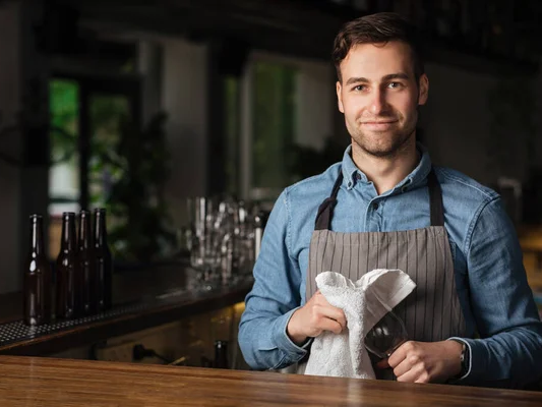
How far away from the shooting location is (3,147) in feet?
23.3

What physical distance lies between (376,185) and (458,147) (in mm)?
10549

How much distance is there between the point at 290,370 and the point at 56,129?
5.23 metres

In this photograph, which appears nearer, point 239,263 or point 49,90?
point 239,263

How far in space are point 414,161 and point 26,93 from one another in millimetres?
5666

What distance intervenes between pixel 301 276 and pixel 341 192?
0.21m

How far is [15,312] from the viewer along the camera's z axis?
2.74 meters

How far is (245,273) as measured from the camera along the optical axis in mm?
3388

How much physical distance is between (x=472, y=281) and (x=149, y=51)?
355 inches

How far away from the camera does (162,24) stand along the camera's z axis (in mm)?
8354

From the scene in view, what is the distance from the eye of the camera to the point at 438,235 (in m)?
1.98

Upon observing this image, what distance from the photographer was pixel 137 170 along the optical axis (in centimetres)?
873

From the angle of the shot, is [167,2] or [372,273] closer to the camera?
[372,273]

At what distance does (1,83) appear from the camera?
725 cm

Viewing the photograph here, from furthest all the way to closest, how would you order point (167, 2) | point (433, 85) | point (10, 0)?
point (433, 85) > point (10, 0) > point (167, 2)

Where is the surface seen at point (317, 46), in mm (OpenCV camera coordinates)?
(462, -1551, 9312)

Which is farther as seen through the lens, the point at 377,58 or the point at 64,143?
the point at 64,143

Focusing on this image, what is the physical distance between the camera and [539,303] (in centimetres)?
443

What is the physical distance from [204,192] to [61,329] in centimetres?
730

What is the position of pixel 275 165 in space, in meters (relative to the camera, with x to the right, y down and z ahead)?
(0.05, -0.51, 12.66)

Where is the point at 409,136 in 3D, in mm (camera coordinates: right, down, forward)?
(290, -140, 1984)

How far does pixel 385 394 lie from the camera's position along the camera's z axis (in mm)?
1709

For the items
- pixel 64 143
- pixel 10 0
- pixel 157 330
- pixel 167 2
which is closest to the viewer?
pixel 157 330
